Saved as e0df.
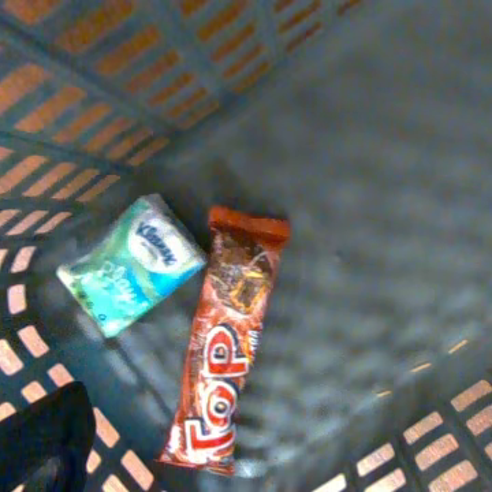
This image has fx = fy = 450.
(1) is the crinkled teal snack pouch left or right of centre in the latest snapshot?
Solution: Left.
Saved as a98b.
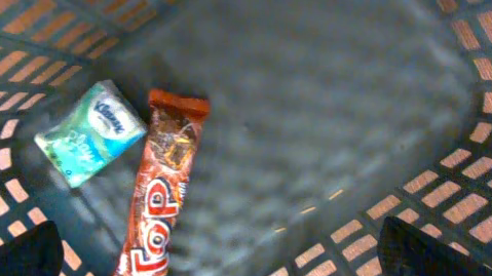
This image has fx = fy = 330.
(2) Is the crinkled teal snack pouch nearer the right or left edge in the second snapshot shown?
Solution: Left.
